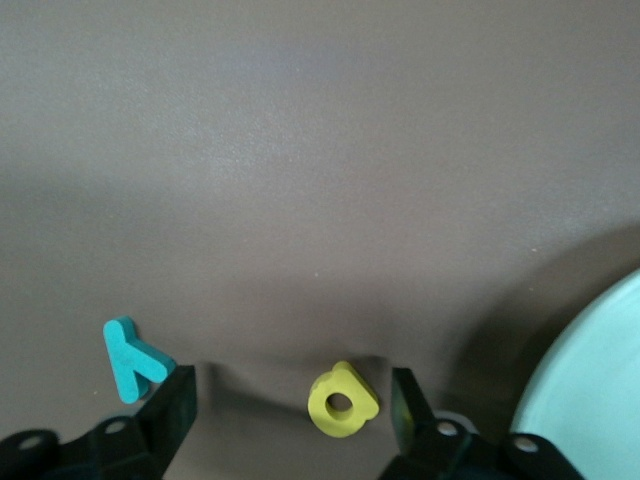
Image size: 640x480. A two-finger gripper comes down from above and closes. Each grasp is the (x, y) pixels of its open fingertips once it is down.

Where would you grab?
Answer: [[84, 316], [187, 390]]

